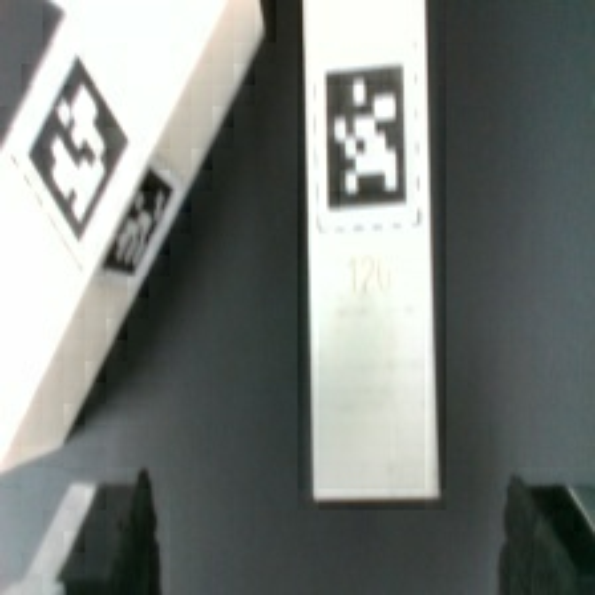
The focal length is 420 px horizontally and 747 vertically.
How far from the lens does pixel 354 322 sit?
0.340 ft

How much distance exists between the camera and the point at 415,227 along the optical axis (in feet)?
0.341

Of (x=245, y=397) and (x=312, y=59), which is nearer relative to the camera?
(x=312, y=59)

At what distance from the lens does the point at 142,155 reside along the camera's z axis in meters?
0.109

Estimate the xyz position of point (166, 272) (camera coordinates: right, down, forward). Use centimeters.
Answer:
(-4.4, -0.4, 13.7)

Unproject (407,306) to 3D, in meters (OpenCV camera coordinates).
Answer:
(0.026, 0.002, 0.103)

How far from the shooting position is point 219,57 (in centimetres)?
12.0

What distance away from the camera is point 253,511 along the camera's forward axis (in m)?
0.133

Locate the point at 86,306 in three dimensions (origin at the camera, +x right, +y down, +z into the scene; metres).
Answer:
(-0.058, 0.002, 0.113)

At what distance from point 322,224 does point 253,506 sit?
59 millimetres

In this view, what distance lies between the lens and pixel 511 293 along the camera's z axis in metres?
0.133

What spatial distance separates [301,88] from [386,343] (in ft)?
0.199

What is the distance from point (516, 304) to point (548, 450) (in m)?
0.027

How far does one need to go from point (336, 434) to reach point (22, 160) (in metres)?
0.090

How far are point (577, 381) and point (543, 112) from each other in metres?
0.049

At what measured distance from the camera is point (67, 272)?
0.355 feet

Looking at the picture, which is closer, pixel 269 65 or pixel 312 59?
pixel 312 59

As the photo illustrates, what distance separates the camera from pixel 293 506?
0.437ft

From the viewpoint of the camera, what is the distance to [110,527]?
0.234 feet

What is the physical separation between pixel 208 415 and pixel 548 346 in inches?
4.27

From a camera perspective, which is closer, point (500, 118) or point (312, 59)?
point (312, 59)
